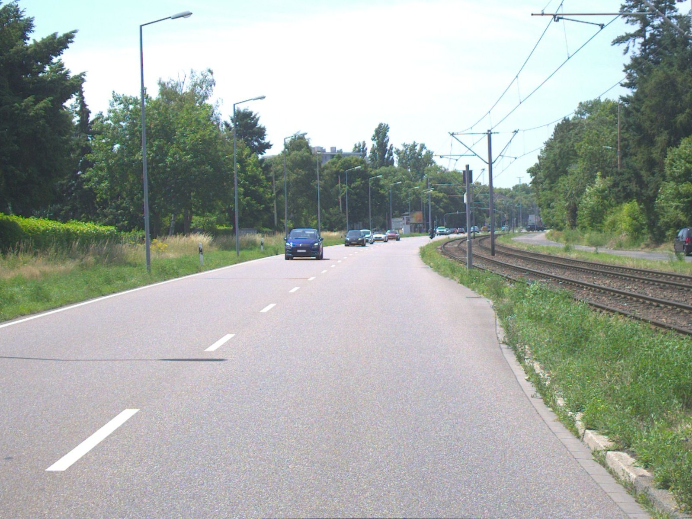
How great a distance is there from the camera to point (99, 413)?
491 inches

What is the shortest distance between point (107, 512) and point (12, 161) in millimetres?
62931

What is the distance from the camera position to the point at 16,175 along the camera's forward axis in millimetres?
59466

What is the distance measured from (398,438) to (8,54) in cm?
5211

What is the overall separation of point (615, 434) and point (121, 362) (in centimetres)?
847

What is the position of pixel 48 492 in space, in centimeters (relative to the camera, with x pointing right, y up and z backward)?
(-177, -138, -881)

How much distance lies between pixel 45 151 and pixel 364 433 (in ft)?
167

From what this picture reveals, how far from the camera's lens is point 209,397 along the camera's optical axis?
13658mm

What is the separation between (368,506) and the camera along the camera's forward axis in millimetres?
8381

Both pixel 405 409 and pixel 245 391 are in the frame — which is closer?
pixel 405 409

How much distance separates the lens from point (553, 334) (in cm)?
1981

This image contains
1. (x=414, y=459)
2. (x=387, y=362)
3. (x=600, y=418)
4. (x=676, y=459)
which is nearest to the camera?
(x=676, y=459)

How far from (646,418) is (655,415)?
0.28 feet

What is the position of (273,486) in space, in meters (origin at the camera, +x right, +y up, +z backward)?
(-0.44, -1.37, -8.99)

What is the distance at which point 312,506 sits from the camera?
8.37 meters

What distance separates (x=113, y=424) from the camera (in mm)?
11733

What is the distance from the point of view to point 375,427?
11.6m

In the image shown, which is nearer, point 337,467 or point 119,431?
point 337,467

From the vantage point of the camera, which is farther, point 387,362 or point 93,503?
point 387,362

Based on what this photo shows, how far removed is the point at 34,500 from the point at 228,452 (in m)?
2.01

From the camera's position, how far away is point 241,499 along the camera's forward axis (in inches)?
338

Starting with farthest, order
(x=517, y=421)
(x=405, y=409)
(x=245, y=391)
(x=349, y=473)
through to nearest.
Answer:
1. (x=245, y=391)
2. (x=405, y=409)
3. (x=517, y=421)
4. (x=349, y=473)

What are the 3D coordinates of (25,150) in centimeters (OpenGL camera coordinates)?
(-1226, 414, -5685)
